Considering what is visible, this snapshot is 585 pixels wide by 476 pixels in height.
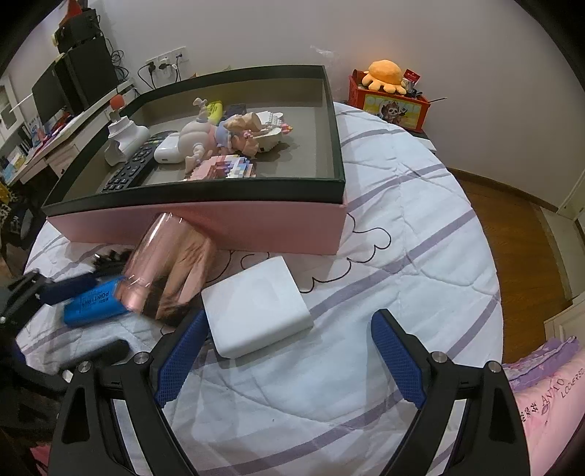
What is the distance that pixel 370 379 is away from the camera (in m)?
0.100

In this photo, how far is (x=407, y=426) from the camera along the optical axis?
0.269 feet

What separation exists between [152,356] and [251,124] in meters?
0.164

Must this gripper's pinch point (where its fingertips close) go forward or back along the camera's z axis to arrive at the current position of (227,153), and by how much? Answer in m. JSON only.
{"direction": "forward", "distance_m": 0.036}

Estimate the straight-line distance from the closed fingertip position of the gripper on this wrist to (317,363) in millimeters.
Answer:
34

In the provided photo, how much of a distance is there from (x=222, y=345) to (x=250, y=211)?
2.64 inches

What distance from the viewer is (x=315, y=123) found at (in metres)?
0.220

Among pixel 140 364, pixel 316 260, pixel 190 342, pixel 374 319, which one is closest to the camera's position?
pixel 140 364

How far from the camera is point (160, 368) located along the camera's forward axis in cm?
6.4

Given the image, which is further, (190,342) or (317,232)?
(317,232)

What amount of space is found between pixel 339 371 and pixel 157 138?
0.285 metres

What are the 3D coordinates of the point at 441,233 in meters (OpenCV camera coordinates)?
(0.115, -0.013, 0.141)

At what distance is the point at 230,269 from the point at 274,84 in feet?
0.800

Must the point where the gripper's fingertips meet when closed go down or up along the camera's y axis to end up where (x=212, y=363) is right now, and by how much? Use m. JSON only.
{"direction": "down", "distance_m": 0.025}

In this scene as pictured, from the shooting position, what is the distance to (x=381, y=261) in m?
0.134

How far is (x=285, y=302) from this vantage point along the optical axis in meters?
0.106

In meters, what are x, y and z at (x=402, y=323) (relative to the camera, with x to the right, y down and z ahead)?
(0.065, 0.041, 0.113)

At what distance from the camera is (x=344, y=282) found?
0.130 m

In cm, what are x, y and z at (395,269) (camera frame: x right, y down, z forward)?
(6.7, 1.1, 13.0)

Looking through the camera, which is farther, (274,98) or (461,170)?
(461,170)

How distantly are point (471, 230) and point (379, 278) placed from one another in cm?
10.5

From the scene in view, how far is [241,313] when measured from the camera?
0.105 m

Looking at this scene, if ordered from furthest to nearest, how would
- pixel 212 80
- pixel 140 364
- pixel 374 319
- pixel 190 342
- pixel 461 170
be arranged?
pixel 461 170 → pixel 212 80 → pixel 374 319 → pixel 190 342 → pixel 140 364

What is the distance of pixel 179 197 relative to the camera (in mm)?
107

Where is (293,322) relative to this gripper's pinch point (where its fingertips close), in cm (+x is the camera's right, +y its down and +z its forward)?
(0.2, -0.3, -2.6)

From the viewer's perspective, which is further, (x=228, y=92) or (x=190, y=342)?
(x=228, y=92)

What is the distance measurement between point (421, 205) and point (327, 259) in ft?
0.307
